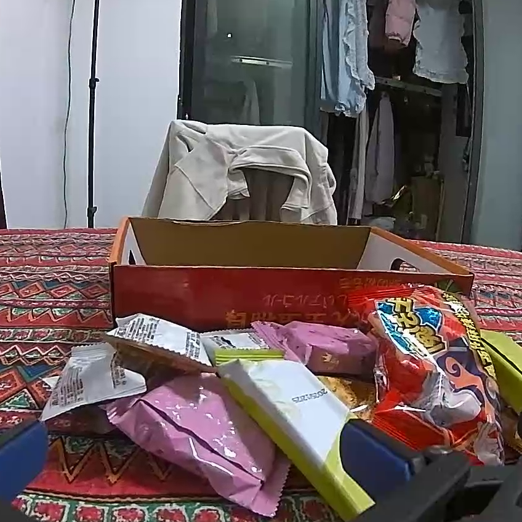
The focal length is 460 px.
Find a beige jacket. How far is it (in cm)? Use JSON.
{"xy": [213, 170], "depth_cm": 131.2}
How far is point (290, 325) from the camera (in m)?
0.335
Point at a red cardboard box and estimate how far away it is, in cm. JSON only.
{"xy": [199, 276], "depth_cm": 34.4}
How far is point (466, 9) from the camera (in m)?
2.340
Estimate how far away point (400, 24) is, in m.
2.244
